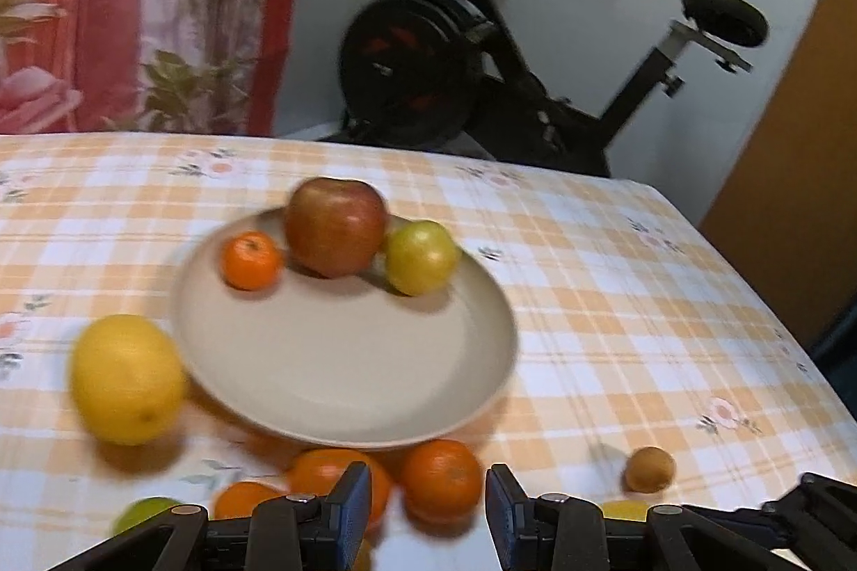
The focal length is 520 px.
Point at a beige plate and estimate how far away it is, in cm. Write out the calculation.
Position in the image: (333, 362)
Edges: (171, 297), (508, 375)
Size in the image = sqrt((508 - 171)^2 + (375 - 297)^2) = 346 px
Real size ≈ 18.5 cm
Depth = focal length * real size / size in the image = 520 * 18.5 / 346 = 27.8 cm
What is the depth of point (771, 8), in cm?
88.3
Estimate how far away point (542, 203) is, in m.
0.489
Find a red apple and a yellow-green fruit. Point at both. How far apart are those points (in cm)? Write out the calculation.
Red apple: at (333, 218), depth ≈ 29.0 cm
Yellow-green fruit: at (422, 252), depth ≈ 30.7 cm
Difference across the image ≈ 5.4 cm
Depth difference = 30.7 - 29.0 = 1.7 cm
Total distance = sqrt(difference across the image^2 + depth difference^2) = sqrt(5.4^2 + 1.7^2) = 5.7 cm
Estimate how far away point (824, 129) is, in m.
0.584
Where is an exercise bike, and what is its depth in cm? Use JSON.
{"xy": [414, 83], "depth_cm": 126.9}
